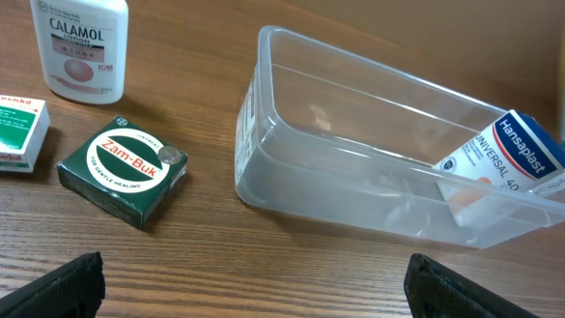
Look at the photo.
**need to line up on the bottle near (80, 12), how much each way
Answer in centimetres.**
11.7 centimeters left, 6.8 centimeters up

**What's the sideways correction so the jaws line up with the container near (349, 127)? Answer in centimetres.**
10.7 centimeters right

**How far should I advance the hand so its fingertips are level with the bottle near (80, 12)? Answer in centimetres.**
about 15.9 centimeters

